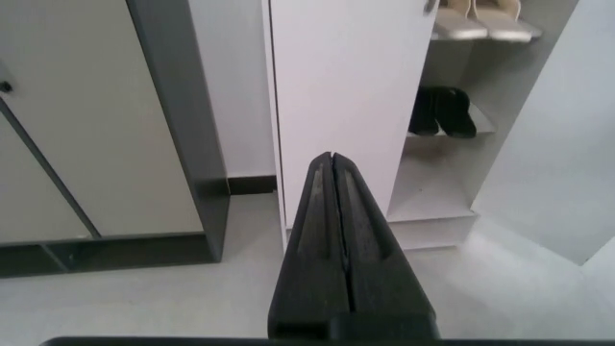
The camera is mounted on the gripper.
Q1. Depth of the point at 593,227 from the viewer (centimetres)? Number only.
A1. 65.3

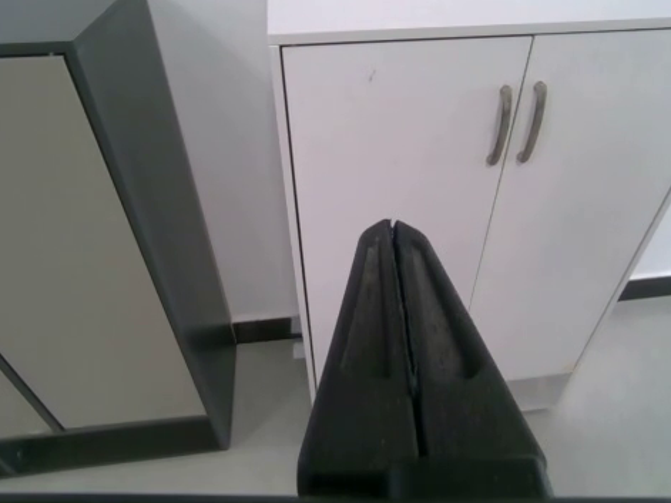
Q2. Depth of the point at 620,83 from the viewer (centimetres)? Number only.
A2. 52.5

